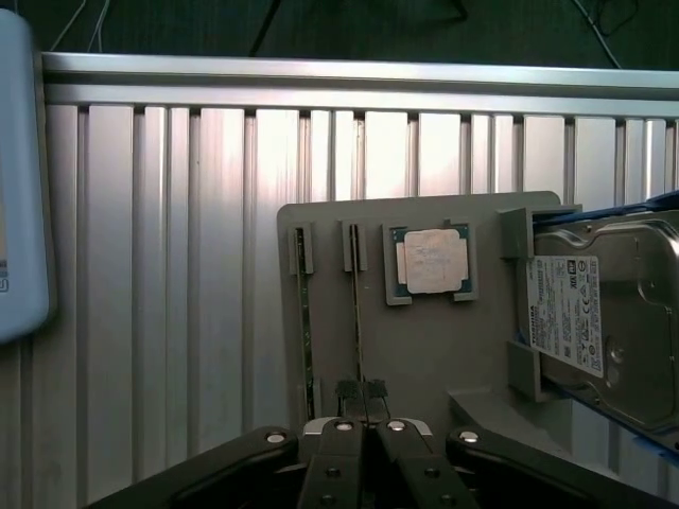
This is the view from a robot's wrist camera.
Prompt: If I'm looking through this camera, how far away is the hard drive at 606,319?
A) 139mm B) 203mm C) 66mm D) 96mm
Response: B

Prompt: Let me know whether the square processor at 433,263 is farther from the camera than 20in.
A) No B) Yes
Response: A

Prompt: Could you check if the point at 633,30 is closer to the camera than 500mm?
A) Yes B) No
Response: B

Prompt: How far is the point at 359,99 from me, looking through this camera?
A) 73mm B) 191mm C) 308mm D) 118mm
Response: C

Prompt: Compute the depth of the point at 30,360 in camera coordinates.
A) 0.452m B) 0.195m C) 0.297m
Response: C

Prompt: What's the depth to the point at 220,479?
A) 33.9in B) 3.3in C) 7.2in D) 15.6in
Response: B

